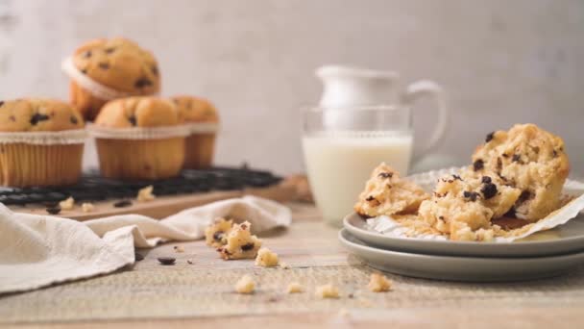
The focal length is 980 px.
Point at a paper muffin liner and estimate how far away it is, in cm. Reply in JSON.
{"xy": [139, 132], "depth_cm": 69.3}
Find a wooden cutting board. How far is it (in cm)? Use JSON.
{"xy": [164, 203], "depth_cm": 65.4}
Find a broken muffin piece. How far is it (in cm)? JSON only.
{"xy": [468, 204], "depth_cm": 50.1}
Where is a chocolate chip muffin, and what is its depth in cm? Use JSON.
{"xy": [526, 167], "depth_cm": 52.7}
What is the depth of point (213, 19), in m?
0.935
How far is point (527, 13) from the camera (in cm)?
92.8
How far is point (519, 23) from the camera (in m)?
0.929
